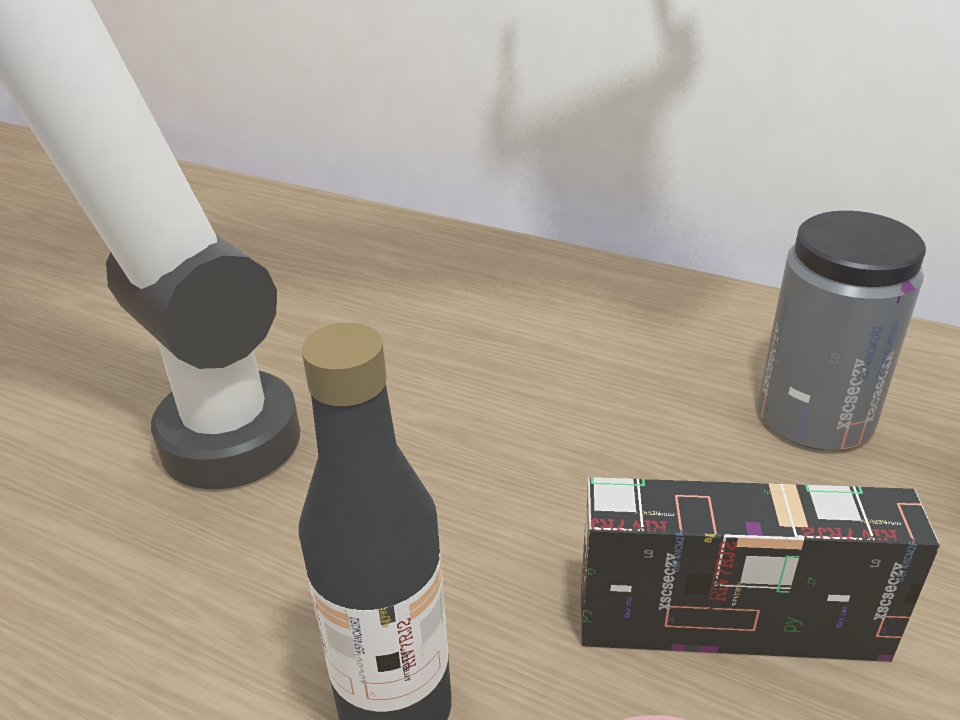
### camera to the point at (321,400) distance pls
32.5 cm.

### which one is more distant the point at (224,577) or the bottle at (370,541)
The point at (224,577).

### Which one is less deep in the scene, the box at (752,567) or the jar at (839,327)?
The box.

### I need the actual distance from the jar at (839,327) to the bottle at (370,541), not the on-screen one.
34.3 cm.

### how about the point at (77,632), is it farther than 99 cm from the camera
No.

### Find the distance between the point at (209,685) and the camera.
47.4 cm.

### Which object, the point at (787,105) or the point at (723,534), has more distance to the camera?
The point at (787,105).

